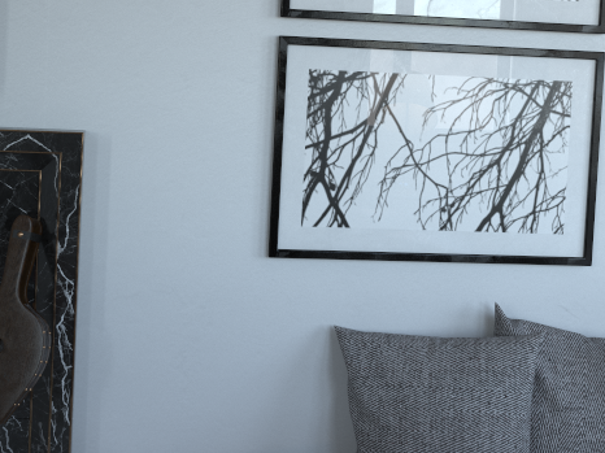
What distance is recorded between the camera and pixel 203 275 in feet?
8.98

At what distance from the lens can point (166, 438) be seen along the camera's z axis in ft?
9.17

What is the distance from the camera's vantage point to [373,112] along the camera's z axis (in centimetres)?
270

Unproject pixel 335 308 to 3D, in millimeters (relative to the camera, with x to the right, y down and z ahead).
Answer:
(79, 193, 2789)

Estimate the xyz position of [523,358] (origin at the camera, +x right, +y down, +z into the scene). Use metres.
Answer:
(0.50, 0.29, 2.64)

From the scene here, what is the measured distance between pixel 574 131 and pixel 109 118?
1.11 metres

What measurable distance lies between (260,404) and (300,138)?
2.11ft

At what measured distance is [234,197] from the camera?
2.72m

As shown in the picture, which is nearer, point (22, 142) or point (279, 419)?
point (22, 142)

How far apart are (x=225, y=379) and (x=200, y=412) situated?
10 centimetres

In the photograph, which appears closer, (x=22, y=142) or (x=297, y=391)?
(x=22, y=142)

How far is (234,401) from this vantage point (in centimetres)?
280

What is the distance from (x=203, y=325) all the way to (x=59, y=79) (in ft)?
2.19

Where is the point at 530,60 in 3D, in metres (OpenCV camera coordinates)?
(0.55, -0.40, 2.73)

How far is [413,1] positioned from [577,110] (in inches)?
19.0

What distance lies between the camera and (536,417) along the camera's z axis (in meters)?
2.71

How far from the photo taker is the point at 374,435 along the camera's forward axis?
266 centimetres

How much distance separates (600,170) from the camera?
9.22 feet

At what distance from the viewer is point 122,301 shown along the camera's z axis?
2.73 m

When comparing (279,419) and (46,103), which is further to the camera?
(279,419)

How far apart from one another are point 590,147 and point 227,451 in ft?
3.72
